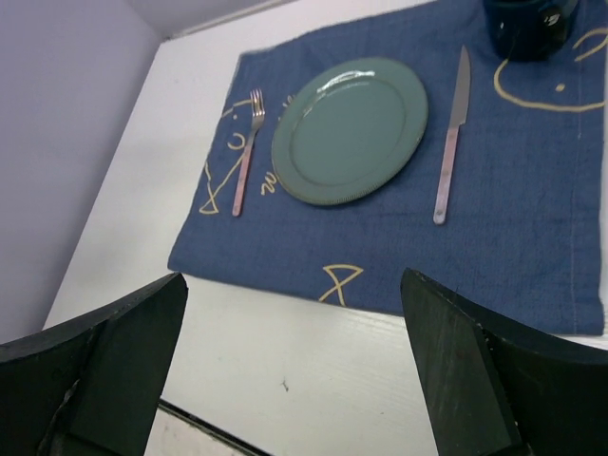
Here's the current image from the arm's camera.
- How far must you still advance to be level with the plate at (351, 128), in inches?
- about 13.3in
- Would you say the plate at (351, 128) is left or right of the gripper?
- right
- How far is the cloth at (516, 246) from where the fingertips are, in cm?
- about 28.6cm
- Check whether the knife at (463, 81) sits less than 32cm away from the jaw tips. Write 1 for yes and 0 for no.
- 0
